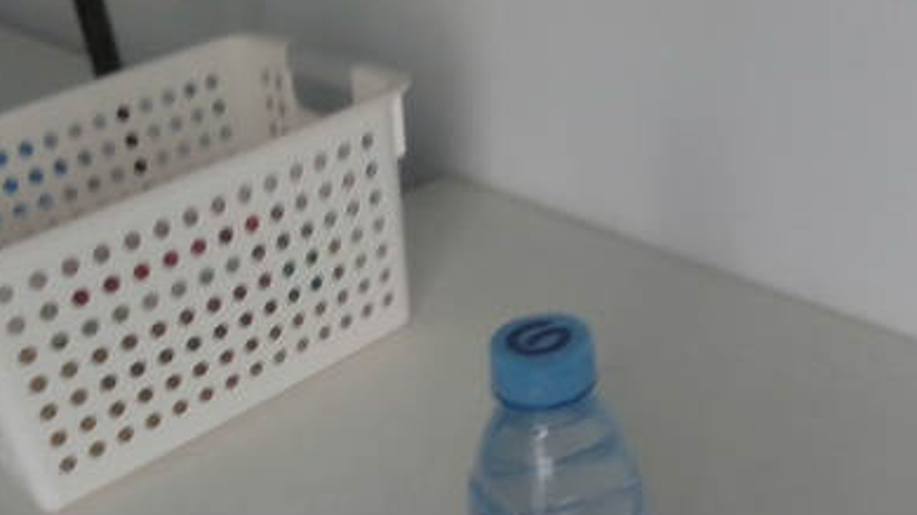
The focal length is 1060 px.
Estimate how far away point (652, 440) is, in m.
0.57
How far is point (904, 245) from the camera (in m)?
0.57
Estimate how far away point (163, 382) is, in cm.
55.9
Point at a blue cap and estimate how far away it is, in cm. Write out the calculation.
Position in the image: (544, 344)
Endpoints: (493, 365), (594, 357)
Span in the image = sqrt((594 - 493)^2 + (365 - 357)^2) = 101 px
Actual span: about 3.2 cm
Depth = focal length * actual span / span in the image = 1060 * 3.2 / 101 = 33.6 cm
